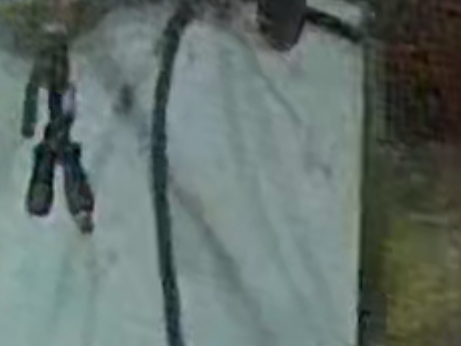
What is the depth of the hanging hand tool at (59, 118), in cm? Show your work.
Edge pixels: (60, 30), (69, 213)
Real size parallel to the image plane: about 18.5 cm
Apparent size = sqrt((69 - 60)^2 + (213 - 30)^2) = 183 px
Focal length: about 1440 px
Depth = focal length * real size / apparent size = 1440 * 18.5 / 183 = 145.6 cm
